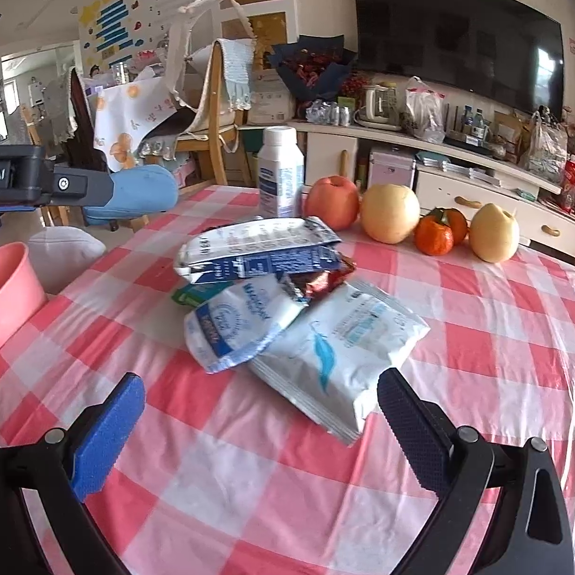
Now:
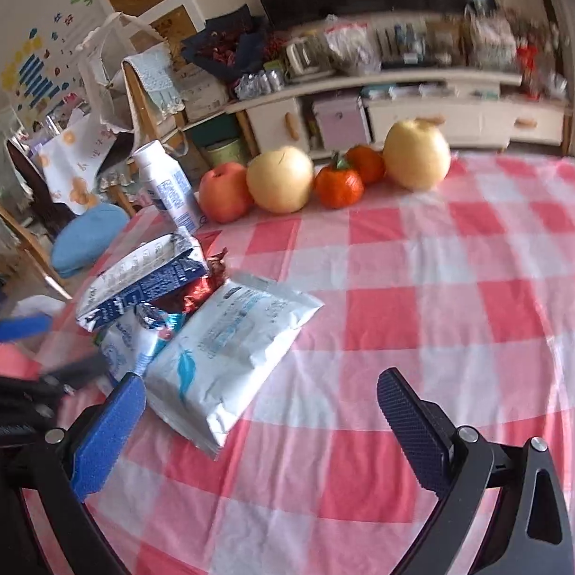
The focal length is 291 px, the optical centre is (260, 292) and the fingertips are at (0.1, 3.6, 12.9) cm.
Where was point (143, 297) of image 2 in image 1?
[271, 268]
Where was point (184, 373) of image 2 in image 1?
[323, 355]
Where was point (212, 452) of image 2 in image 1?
[349, 438]
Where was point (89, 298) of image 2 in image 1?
[201, 247]
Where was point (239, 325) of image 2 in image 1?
[373, 324]
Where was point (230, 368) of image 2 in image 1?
[370, 360]
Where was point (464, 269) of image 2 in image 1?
[521, 331]
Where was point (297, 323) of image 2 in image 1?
[418, 336]
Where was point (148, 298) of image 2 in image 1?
[278, 271]
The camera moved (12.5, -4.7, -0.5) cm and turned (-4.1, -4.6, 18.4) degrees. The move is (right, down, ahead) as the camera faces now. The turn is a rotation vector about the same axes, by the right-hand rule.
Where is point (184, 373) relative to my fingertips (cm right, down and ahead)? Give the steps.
In image 1: (323, 355)
Lens distortion: small
With the camera's turn undone = (323, 355) rotated by (4.1, 4.6, -18.4) degrees = (361, 308)
Disparity in x = 361 − 184 = 177 px
Pixels from centre = 361 − 260 = 101 px
Depth = (focal length × move right − pixels from centre × move ahead) / disparity = (291 × 12.5 − 101 × (-0.5)) / 177 = (3637.5 − (-50.5)) / 177 = 3688 / 177 = 20.8 cm
Right of the camera ≈ -5.8 cm
Down from the camera ≈ 6.2 cm
From the fingertips = (right, down, depth) − fingertips = (-5.8, 6.2, 20.8) − (0.1, 3.6, 12.9) = (-5.9, 2.6, 7.9) cm
Is that point where the fingertips would close? no
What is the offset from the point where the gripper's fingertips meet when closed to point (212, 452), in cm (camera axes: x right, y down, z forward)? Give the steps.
In image 1: (349, 438)
Lens distortion: too large to triangulate
Estimated depth ≈ 16.5 cm
Right of the camera ≈ -3.1 cm
Down from the camera ≈ 10.3 cm
From the fingertips = (right, down, depth) − fingertips = (-3.1, 10.3, 16.5) − (0.1, 3.6, 12.9) = (-3.2, 6.7, 3.6) cm
Is that point where the fingertips would close? no
